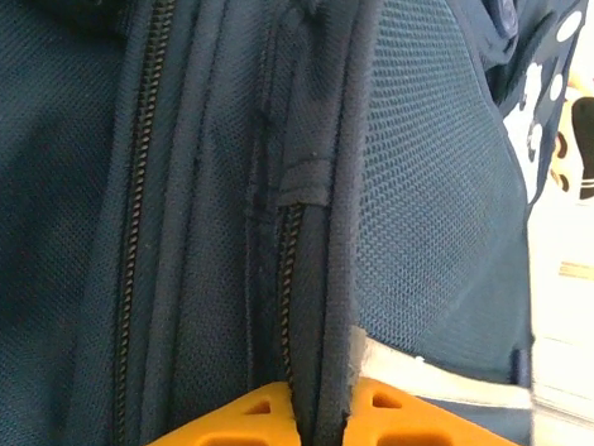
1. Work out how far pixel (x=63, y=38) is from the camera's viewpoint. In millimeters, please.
97 millimeters
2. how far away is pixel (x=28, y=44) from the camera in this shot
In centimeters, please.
9.4 centimeters
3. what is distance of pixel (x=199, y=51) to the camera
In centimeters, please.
8.9 centimeters
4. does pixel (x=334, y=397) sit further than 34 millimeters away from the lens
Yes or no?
yes
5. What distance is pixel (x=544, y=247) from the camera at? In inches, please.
26.0 inches
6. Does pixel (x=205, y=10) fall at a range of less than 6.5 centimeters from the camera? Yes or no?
no
